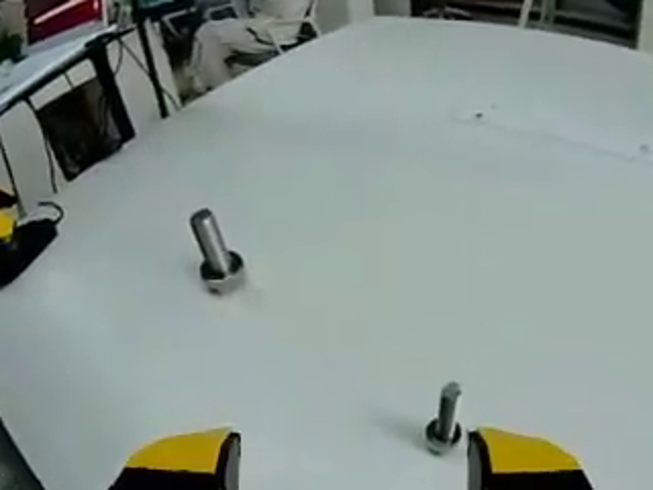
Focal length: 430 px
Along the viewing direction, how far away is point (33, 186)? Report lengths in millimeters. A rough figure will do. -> Point (33, 186) appears at a camera distance of 1729 mm.
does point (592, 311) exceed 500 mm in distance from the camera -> No
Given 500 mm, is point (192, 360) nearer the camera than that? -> Yes
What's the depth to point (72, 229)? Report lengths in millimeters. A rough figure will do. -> The range from the camera to point (72, 229) is 458 mm.
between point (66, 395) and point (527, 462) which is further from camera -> Checking point (66, 395) against point (527, 462), the farther from the camera turns out to be point (66, 395).
